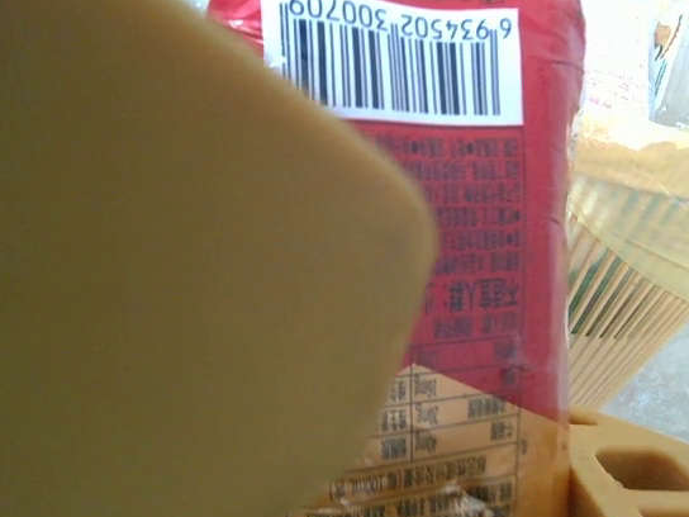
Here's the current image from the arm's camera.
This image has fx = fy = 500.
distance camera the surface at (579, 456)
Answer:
67 millimeters from the camera.
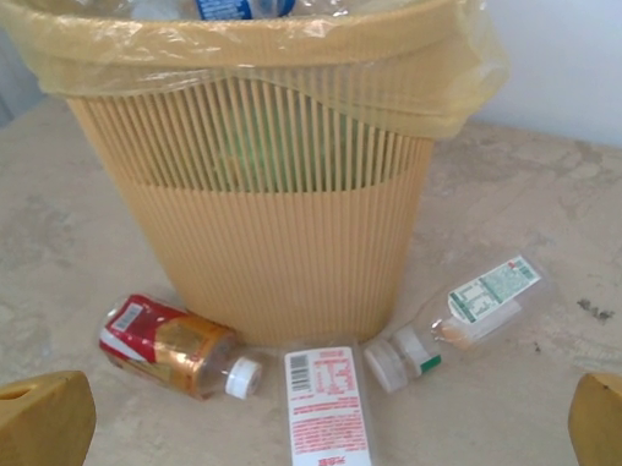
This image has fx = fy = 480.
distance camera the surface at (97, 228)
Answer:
550 millimeters from the camera.
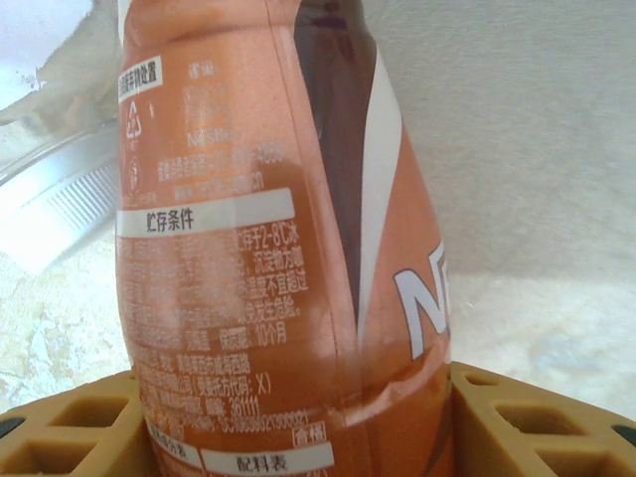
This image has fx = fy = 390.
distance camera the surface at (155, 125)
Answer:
60 millimeters from the camera.
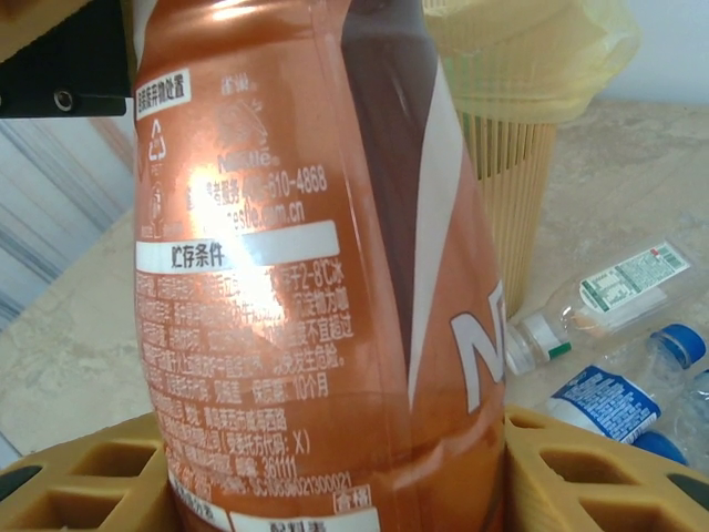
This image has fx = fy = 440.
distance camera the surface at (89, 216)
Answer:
727 millimeters from the camera.
